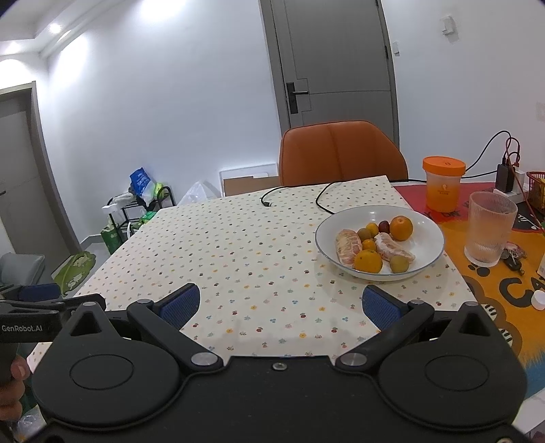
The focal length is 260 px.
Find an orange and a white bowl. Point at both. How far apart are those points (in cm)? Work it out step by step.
Orange: pixel (400, 226), depth: about 38.6 cm
White bowl: pixel (426, 242), depth: about 36.0 cm
Offset in the image plane: about 4.5 cm
Depth offset = 38.6 - 36.0 = 2.6 cm
Distance = sqrt(offset in the image plane^2 + depth offset^2) = sqrt(4.5^2 + 2.6^2) = 5.2 cm
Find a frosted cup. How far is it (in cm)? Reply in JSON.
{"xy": [493, 213], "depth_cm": 26.1}
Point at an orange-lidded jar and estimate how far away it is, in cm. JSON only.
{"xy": [443, 171], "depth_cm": 43.2}
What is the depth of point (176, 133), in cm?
181.6
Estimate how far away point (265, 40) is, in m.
1.464
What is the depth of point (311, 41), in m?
1.441
